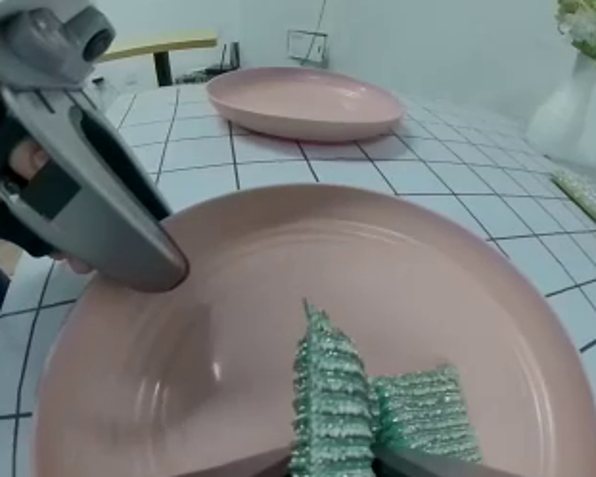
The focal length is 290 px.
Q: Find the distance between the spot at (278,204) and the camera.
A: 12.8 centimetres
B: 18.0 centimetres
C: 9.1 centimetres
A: B
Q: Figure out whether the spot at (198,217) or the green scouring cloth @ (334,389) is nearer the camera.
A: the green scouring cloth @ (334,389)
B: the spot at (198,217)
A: A
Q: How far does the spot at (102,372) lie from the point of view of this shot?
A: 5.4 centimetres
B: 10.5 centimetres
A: B
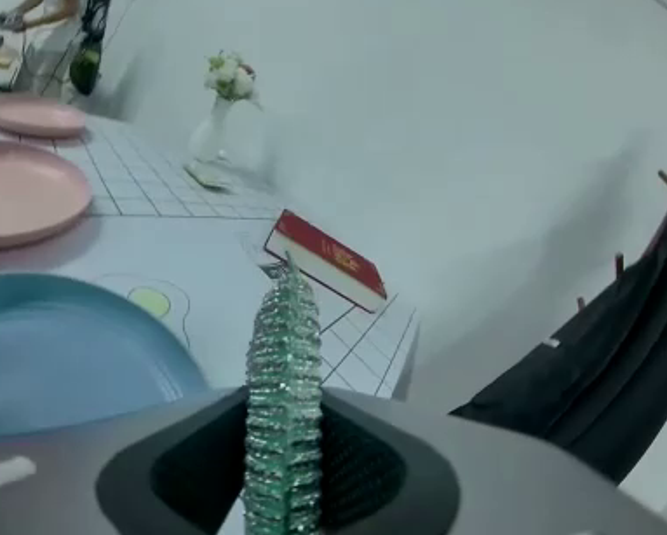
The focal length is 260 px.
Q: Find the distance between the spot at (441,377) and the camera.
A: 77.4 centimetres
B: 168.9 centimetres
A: A
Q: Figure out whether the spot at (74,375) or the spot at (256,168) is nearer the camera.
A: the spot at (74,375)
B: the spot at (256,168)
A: A
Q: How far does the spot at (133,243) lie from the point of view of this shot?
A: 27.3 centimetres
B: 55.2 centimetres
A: A
